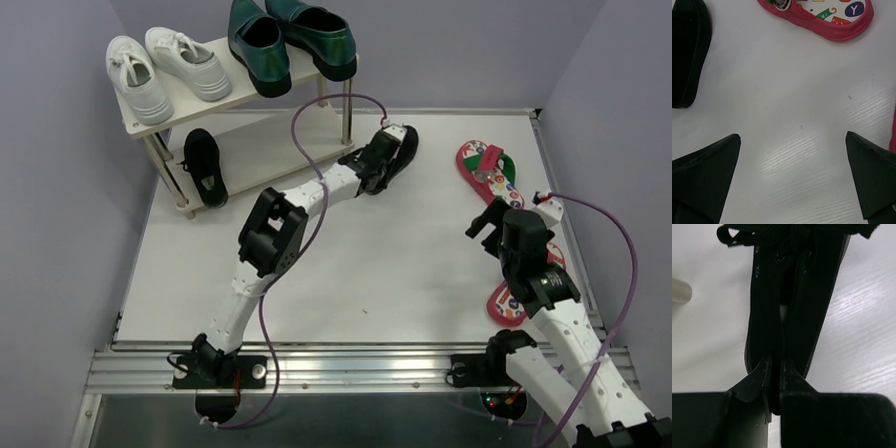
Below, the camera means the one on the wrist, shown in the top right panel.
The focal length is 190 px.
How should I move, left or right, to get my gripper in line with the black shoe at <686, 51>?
left
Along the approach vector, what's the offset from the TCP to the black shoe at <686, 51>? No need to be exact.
about 25 centimeters
